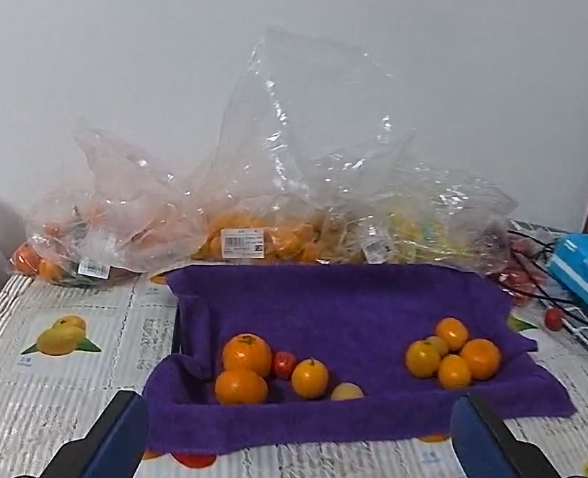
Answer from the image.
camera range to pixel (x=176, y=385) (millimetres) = 326
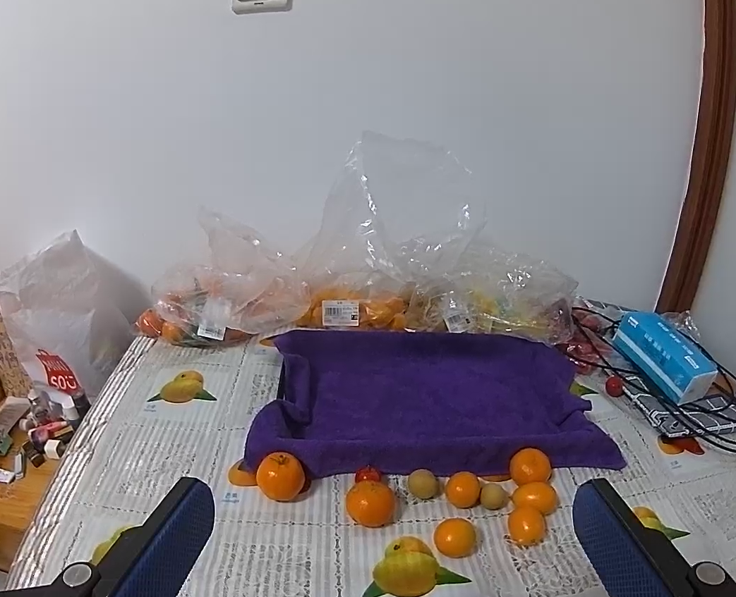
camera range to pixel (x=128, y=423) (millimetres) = 426
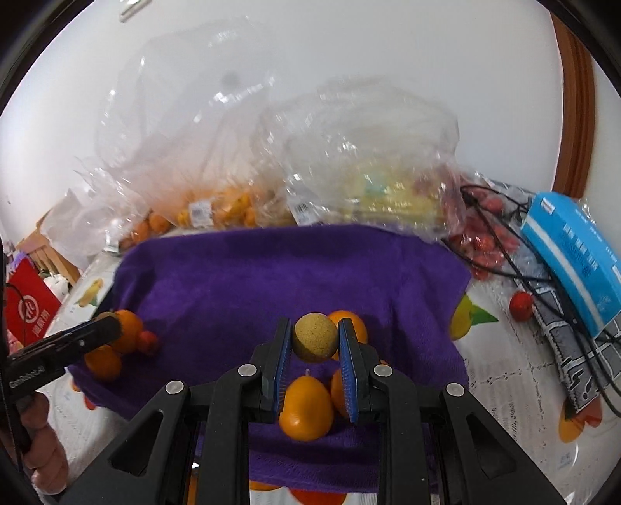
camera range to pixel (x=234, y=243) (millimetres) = 251
